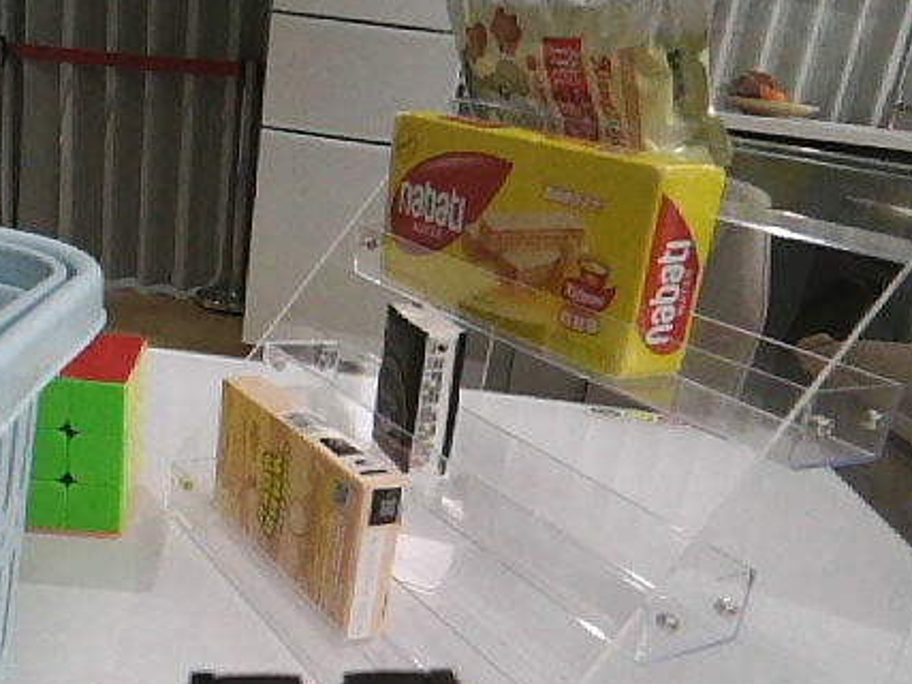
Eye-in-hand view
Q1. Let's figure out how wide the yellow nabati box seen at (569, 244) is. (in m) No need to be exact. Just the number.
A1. 0.09

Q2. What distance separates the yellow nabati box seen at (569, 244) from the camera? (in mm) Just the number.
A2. 472

